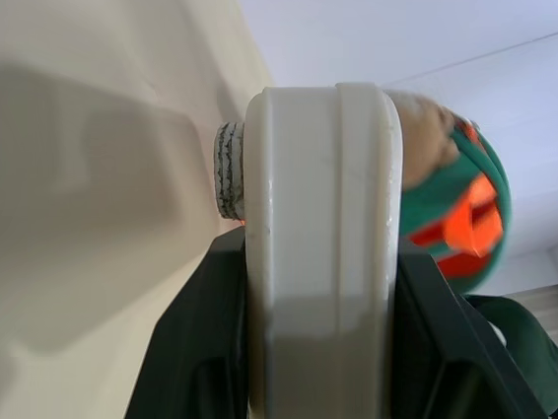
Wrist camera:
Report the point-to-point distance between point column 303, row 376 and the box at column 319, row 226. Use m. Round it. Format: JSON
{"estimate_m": 0.03}
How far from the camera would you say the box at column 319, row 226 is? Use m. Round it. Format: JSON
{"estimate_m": 0.07}
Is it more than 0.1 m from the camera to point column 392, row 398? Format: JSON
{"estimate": false}
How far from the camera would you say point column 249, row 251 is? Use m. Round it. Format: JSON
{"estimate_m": 0.07}
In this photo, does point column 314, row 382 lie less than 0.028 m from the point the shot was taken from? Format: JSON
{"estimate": false}
